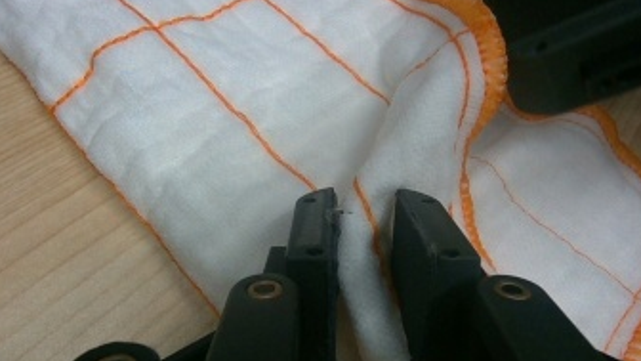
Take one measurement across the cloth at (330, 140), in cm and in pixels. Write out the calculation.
True span ≈ 10.3 cm
Edge pixels: (182, 268), (484, 8)
Apparent span = √((484 − 182)² + (268 − 8)²) = 399 px
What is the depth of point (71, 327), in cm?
10.8
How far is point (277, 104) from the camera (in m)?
0.131
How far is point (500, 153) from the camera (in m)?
0.133
